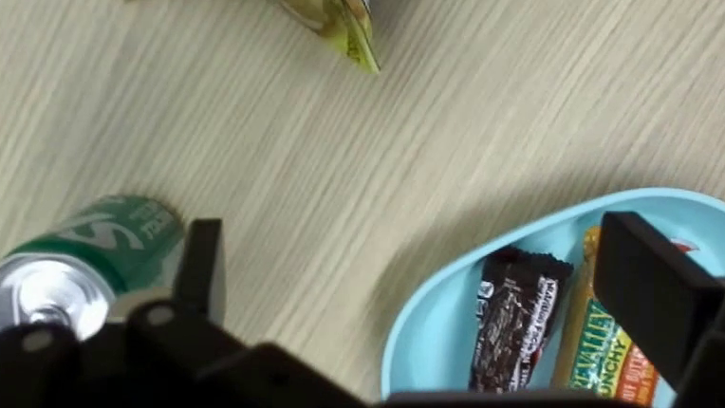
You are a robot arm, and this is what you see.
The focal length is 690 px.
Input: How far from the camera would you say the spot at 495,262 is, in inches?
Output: Approximately 12.5in.
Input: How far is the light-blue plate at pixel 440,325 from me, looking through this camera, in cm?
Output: Somewhere near 34.5cm.
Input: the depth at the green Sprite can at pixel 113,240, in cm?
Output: Somewhere near 25.5cm.
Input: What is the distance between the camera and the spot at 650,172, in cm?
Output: It's 33.9cm away.
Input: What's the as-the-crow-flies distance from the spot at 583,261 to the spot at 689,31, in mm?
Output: roughly 114mm
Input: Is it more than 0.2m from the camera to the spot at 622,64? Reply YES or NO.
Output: YES
